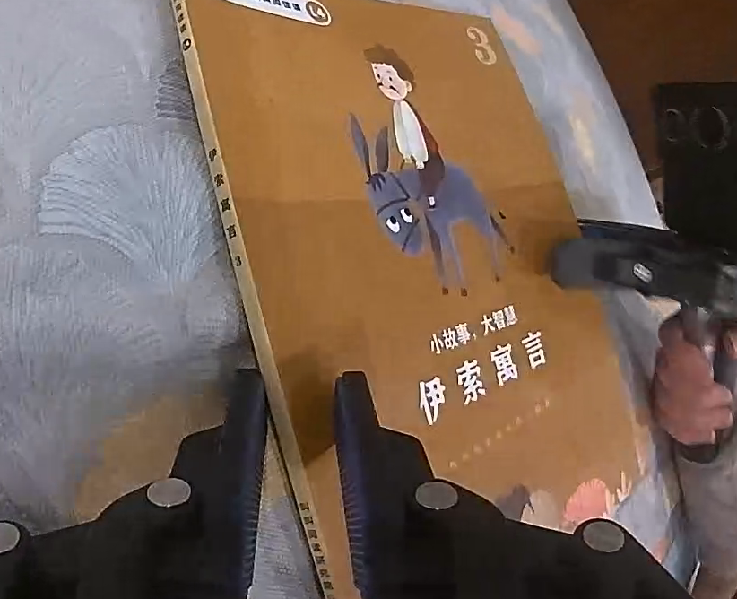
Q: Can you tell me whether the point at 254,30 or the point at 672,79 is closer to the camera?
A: the point at 254,30
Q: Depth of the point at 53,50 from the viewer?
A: 0.10 metres
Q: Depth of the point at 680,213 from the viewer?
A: 0.25 metres
